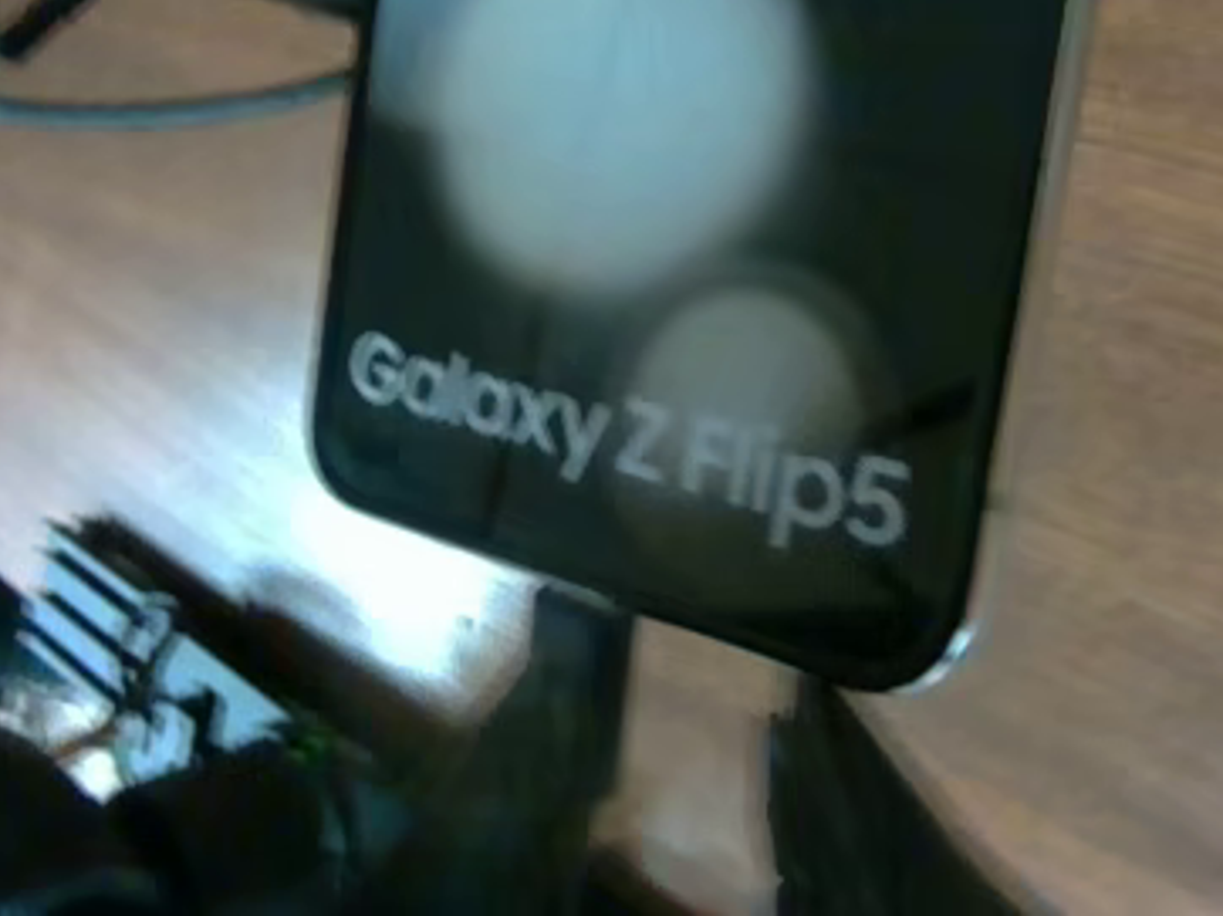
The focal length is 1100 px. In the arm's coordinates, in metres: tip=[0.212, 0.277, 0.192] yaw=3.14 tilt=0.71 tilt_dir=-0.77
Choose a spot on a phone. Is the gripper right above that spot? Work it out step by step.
Phone: at (731, 140)
Where the gripper would land: (1133, 478)
Offset right in the image ≈ 0.006 m, after correcting for the viewing angle (in raw pixels, the point is left of the landing spot)
Offset up in the image ≈ 0.048 m
Image right, in the arm's axes = (cos(yaw), sin(yaw)) = (cos(3.14), sin(3.14)) = (-1.000, 0.002)
Image up, in the arm's axes = (-sin(yaw), cos(yaw)) = (-0.002, -1.000)
Move = offset right * image right + offset up * image up = 0.006 * (-1.000, 0.002) + 0.048 * (-0.002, -1.000) = (-0.006, -0.048) m
Goal = tip + move = (0.212, 0.277) + (-0.006, -0.048) = (0.206, 0.229) m
Distance to move = sqrt((-0.006)^2 + (-0.048)^2) = 0.048 m
Lined up (within 0.02 m)? 0.048 >= 0.02, so no
